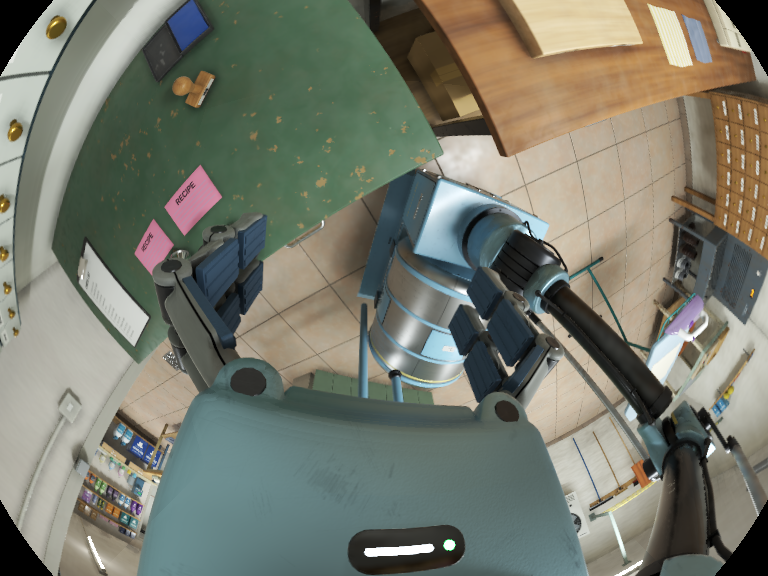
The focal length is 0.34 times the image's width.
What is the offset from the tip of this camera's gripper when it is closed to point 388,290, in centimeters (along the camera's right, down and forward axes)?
(2.5, 1.5, 74.8)

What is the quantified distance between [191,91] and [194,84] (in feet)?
0.041

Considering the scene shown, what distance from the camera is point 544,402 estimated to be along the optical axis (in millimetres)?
2376

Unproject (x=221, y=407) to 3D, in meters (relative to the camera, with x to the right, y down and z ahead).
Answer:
(-0.029, 0.022, 0.038)

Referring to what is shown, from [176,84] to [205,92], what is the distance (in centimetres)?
6.9

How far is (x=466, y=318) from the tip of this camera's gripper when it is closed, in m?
0.063

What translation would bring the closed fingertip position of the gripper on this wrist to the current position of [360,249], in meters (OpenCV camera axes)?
(-0.114, -0.196, 1.227)

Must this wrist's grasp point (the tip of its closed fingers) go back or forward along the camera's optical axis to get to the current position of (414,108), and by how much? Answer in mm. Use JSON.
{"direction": "forward", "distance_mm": 186}

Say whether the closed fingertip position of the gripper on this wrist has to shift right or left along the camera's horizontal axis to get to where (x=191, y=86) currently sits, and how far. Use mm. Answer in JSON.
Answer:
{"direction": "left", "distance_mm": 279}

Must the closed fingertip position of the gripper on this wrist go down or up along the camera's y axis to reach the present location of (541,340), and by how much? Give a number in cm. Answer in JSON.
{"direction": "down", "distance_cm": 2.8}

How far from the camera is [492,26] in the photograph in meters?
0.250

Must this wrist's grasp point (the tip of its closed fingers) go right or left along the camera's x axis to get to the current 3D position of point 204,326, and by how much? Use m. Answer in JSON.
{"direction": "left", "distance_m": 0.036}

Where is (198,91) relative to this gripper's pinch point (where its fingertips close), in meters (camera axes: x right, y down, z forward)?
(-0.289, -0.309, 0.117)

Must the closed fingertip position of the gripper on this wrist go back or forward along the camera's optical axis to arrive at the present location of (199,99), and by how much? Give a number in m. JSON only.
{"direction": "forward", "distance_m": 0.128}

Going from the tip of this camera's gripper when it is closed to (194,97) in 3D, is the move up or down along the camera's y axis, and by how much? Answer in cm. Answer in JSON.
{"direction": "up", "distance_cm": 30.5}

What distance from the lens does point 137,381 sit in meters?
2.016

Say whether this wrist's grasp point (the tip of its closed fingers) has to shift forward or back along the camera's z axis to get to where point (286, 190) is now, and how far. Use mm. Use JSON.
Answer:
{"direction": "forward", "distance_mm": 244}

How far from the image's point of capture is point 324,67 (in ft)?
0.958

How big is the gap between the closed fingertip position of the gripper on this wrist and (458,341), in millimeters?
66

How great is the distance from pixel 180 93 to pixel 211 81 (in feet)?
0.218
